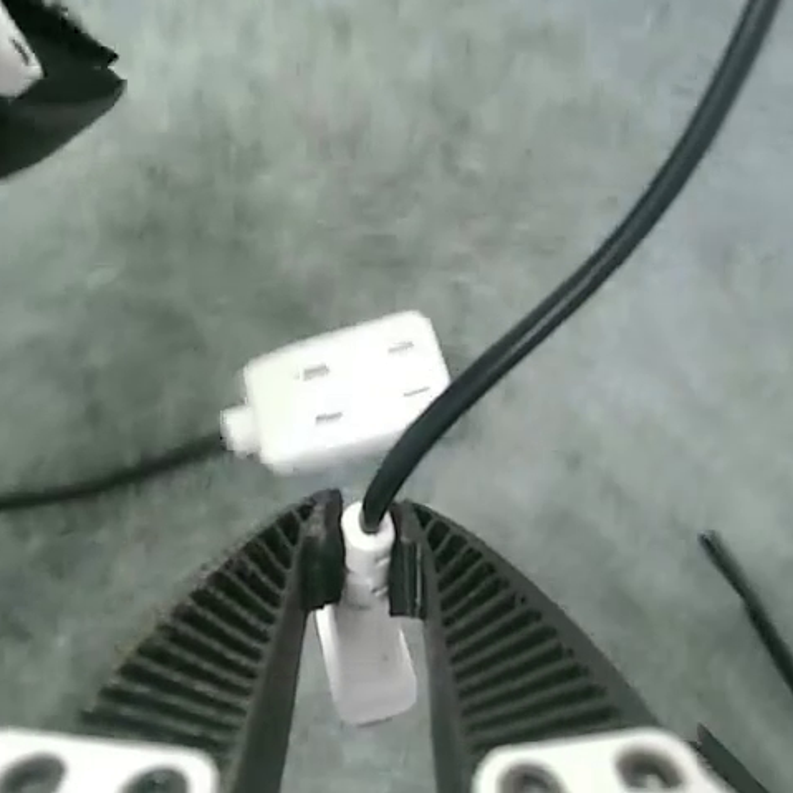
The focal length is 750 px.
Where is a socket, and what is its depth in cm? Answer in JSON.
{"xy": [345, 393], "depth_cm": 19.2}
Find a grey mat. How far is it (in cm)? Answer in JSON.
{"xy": [772, 497], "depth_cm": 21.3}
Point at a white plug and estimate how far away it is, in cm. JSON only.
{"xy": [366, 661], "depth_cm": 14.0}
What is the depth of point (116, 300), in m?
0.21
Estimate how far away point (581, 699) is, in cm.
8.6
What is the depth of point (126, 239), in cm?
22.3
